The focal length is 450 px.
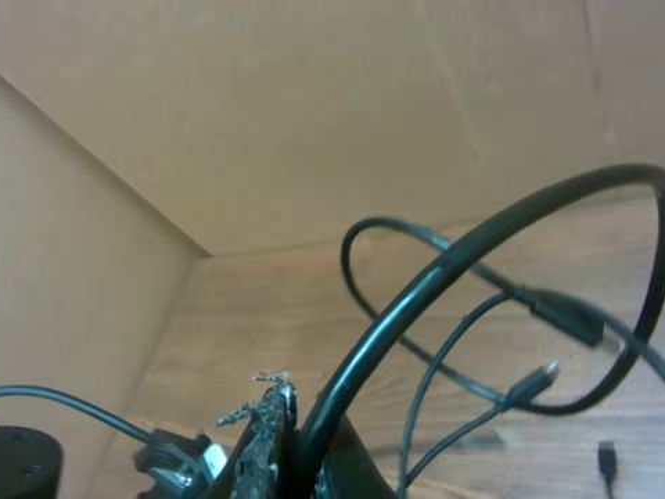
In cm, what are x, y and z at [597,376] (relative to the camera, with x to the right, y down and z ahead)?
(28.4, 13.6, 49.4)

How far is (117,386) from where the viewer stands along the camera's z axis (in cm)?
89.3

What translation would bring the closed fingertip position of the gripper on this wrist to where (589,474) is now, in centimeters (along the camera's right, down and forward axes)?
(25.7, 18.7, 35.7)

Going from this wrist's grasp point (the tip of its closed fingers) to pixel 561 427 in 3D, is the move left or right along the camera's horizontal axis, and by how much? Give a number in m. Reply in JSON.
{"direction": "right", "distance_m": 0.247}

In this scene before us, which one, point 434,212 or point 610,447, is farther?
point 434,212

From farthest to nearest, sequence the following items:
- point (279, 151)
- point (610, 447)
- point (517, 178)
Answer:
1. point (279, 151)
2. point (517, 178)
3. point (610, 447)

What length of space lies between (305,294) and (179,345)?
1.088ft

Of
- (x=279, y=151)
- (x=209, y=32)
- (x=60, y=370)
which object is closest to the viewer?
(x=209, y=32)

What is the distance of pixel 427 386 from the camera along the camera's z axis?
0.571 metres

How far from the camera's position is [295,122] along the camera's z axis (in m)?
0.638

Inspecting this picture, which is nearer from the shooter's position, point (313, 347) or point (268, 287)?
point (313, 347)

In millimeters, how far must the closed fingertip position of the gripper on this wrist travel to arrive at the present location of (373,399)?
561

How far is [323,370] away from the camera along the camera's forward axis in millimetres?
701

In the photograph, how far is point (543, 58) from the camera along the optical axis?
1.556ft

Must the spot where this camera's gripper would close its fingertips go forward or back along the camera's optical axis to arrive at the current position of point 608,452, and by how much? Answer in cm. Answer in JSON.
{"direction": "forward", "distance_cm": 35.8}

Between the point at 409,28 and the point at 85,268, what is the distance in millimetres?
739

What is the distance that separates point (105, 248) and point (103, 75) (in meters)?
0.378

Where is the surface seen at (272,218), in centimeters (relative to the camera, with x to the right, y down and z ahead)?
(-11.7, -6.0, 86.3)

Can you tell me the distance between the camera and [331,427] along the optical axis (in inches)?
2.90

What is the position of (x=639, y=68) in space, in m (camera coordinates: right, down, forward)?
(0.305, -0.180, 0.458)

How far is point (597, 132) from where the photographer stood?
0.529 metres

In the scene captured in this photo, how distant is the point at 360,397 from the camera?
638 millimetres

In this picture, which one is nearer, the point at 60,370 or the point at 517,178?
the point at 517,178

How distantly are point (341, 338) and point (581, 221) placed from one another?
0.378 meters

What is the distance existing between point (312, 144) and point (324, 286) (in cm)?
26.1

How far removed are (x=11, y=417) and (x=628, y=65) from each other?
993 millimetres

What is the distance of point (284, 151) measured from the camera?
694 millimetres
